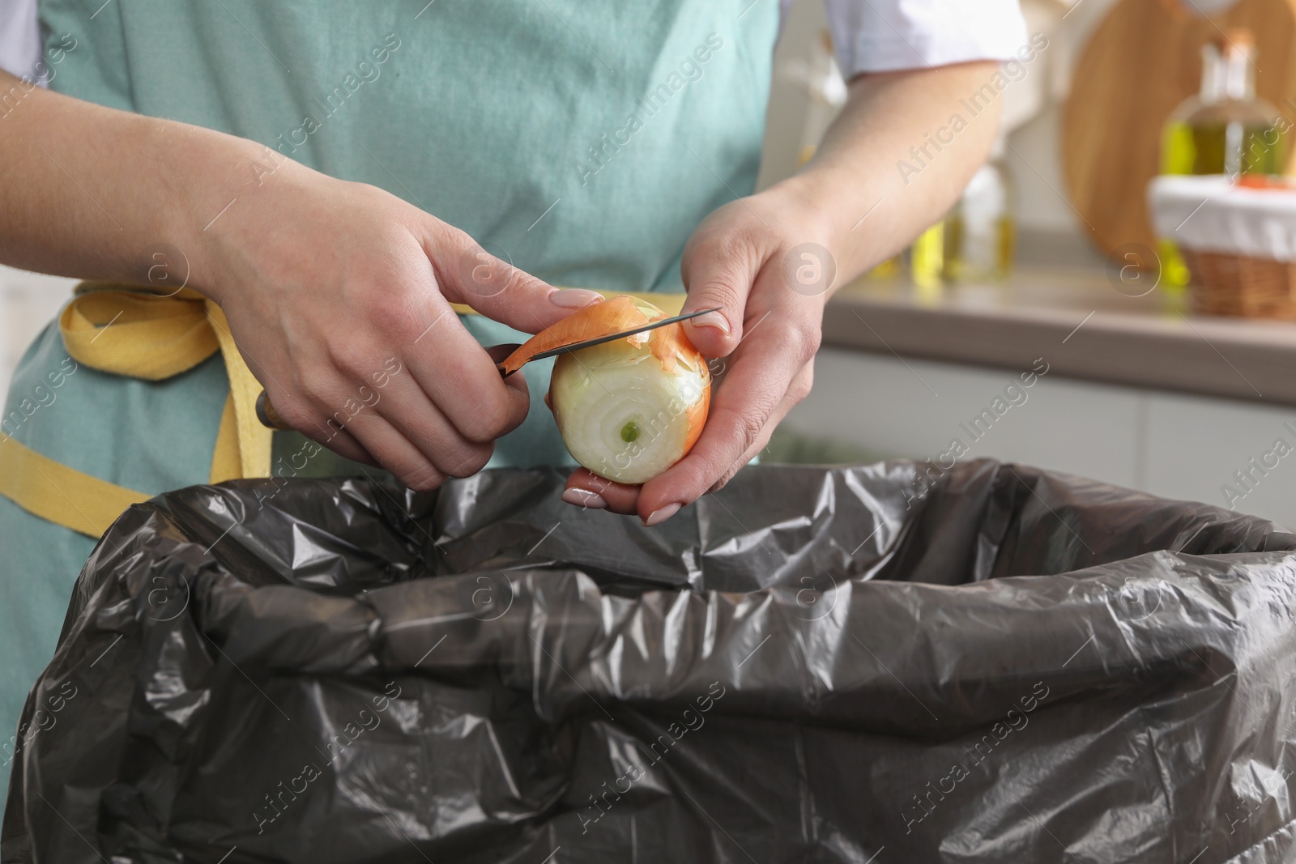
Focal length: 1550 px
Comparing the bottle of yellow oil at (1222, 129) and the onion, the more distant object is the bottle of yellow oil.
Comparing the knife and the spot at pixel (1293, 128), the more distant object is the spot at pixel (1293, 128).
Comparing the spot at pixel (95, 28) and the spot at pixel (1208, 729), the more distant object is the spot at pixel (95, 28).
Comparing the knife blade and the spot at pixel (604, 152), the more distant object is the spot at pixel (604, 152).
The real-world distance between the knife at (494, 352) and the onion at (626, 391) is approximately 60 millimetres.
